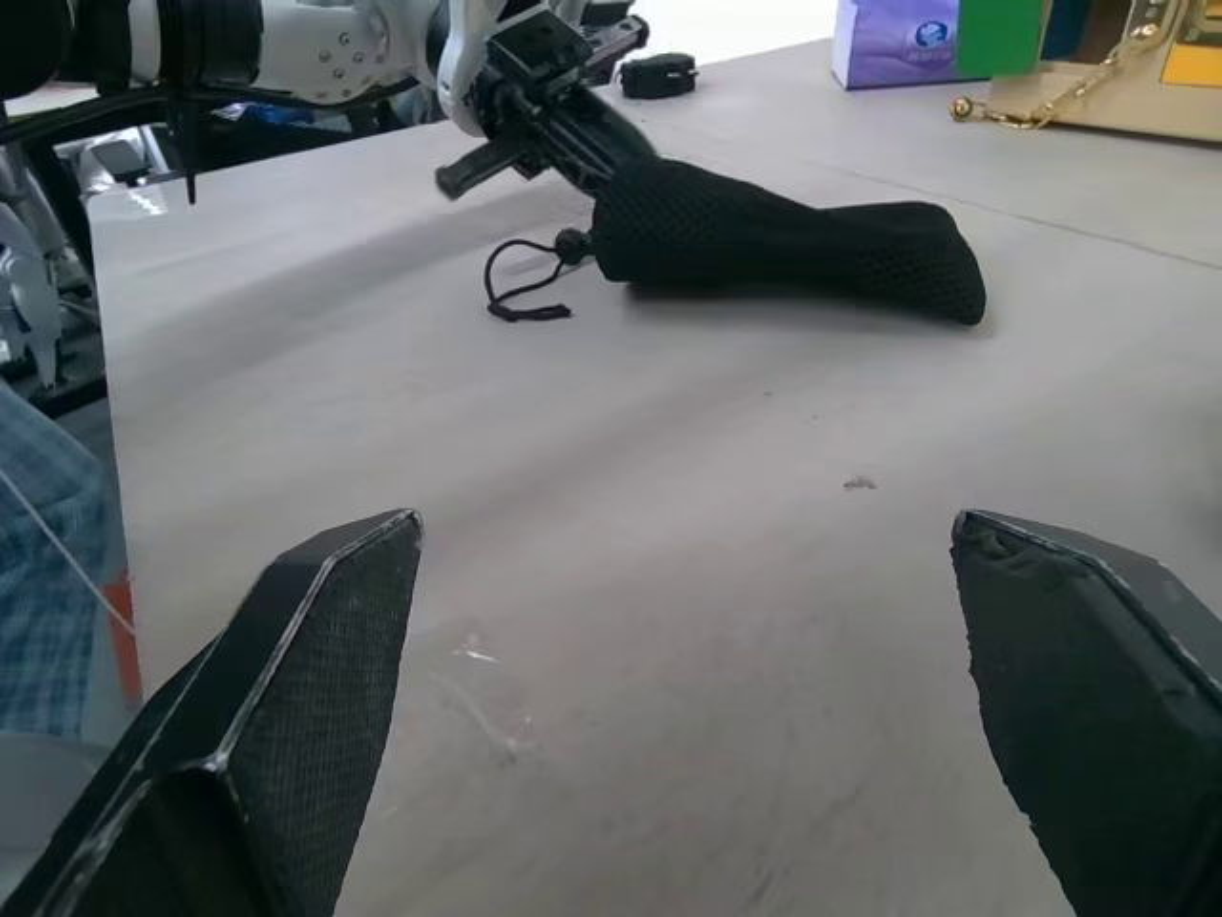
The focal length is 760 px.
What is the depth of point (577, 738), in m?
0.149
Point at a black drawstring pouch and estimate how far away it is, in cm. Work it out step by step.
Location: (676, 224)
Opposite edges: (558, 239), (967, 242)
Size in the image = √((967 - 558)² + (242 - 239)²) = 409 px
True size ≈ 16.7 cm
Distance from the camera = focal length × true size / size in the image = 760 × 16.7 / 409 = 31.0 cm
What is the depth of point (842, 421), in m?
0.225
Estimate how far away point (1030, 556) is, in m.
0.083
